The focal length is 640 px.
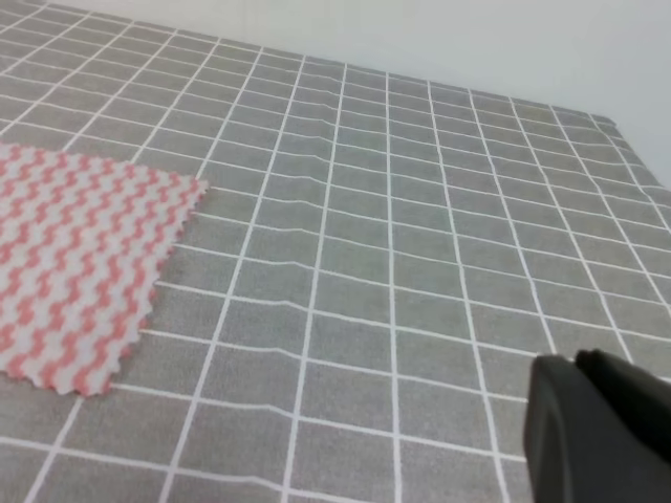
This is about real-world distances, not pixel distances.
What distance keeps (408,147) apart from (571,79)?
0.265 m

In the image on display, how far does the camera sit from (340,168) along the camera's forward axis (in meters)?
0.503

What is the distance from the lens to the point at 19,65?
0.545 m

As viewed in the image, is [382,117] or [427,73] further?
[427,73]

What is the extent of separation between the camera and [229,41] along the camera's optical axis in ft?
2.278

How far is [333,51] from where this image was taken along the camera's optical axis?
2.315 feet

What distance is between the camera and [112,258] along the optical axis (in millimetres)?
360

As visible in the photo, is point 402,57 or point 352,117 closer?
point 352,117

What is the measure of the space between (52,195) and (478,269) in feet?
0.902

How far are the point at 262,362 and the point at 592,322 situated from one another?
0.212 metres

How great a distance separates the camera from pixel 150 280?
35.0 cm

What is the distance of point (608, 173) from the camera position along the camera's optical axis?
1.942ft

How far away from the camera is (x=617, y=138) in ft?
2.192

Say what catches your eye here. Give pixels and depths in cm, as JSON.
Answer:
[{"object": "tablecloth", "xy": [346, 210], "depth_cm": 45.1}]

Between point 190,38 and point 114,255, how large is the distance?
15.57 inches

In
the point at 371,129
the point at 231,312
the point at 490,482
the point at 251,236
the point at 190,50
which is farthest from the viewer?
the point at 190,50

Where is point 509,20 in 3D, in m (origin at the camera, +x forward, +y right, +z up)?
(0.673, 0.194, 0.261)

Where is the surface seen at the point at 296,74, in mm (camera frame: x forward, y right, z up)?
(650, -28, 198)
